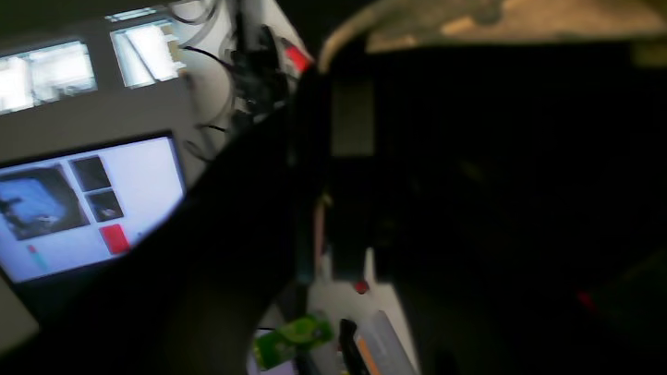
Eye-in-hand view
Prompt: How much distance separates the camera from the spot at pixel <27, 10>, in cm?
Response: 79.2 cm

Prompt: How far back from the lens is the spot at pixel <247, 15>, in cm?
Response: 83.6 cm

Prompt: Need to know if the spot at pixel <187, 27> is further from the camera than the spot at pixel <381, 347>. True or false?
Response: true

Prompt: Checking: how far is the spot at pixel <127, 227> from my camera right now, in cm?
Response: 114.7 cm

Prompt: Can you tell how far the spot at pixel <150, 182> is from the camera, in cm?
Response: 109.1 cm

